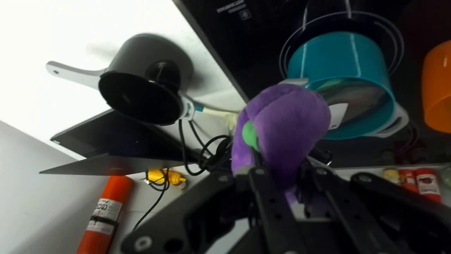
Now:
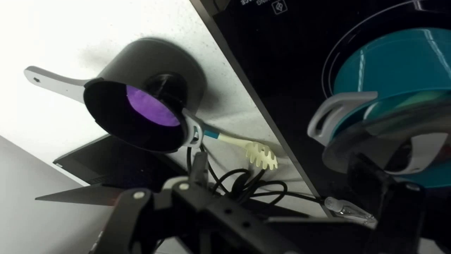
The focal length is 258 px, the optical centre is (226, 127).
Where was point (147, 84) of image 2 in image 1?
[149, 72]
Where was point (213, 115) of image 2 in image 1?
[199, 93]
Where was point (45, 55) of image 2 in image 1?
[50, 47]
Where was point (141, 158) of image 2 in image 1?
[136, 131]
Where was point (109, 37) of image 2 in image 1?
[110, 33]
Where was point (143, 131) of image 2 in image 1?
[144, 109]
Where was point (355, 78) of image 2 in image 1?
[300, 66]
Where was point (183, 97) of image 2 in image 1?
[177, 82]
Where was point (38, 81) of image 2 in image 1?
[58, 73]
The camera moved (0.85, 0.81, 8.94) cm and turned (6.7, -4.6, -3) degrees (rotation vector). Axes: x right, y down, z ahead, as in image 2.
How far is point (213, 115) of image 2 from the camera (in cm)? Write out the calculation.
Match in image 1: (199, 93)
Lens distortion: small
Corrected for the turn = (199, 93) rotated by (-6.7, 4.6, 3) degrees = (221, 123)
Parallax in x = 221 - 213 = 8 px, too small to triangulate
Estimated depth ~ 35.9 cm
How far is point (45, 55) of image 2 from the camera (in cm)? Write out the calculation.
Match in image 1: (50, 47)
Lens distortion: small
Corrected for the turn = (50, 47) rotated by (-6.7, 4.6, 3) degrees = (87, 74)
Parallax in x = 87 - 45 = 42 px
Pixels from centre = 87 - 226 = -139 px
Depth = (focal length * move right - pixels from centre * move ahead) / parallax = (258 * 0.85 - (-139) * 8.94) / 42 = (219.3 - (-1242.66)) / 42 = 1461.96 / 42 = 34.8 cm
